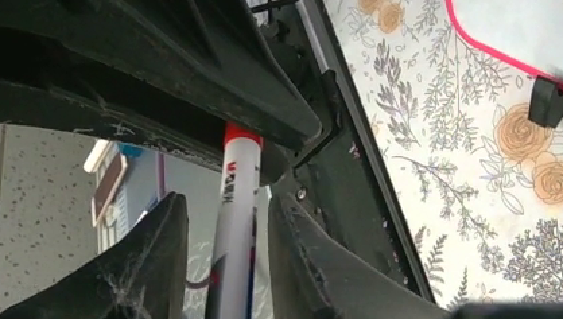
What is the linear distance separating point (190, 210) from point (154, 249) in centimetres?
66.5

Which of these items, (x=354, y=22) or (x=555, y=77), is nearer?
(x=555, y=77)

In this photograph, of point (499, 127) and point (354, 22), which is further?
point (354, 22)

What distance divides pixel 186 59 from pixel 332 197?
0.406 m

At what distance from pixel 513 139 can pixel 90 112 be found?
33.0cm

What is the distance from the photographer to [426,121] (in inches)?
18.64

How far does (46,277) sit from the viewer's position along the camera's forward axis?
88.06 inches

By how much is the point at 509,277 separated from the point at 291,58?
0.307 m

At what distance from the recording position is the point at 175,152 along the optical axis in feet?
0.568

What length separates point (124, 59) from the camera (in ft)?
0.467

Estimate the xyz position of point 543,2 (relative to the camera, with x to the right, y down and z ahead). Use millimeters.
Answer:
(149, -91, 341)

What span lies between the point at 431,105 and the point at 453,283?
138mm

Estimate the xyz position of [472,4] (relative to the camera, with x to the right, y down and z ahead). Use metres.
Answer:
(0.128, -0.105, 0.401)

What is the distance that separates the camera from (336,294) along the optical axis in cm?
8.2

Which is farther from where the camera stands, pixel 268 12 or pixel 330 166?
pixel 268 12

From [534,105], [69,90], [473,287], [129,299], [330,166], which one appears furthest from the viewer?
[330,166]

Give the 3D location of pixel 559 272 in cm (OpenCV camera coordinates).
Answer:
(16.7, 6.8, 37.1)

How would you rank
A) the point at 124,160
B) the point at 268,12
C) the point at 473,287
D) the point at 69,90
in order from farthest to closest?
the point at 124,160 → the point at 268,12 → the point at 473,287 → the point at 69,90

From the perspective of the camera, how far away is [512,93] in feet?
1.373

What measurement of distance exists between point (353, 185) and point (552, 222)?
180mm

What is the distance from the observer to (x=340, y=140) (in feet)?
1.805

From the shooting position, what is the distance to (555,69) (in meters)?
0.368

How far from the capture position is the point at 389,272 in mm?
472
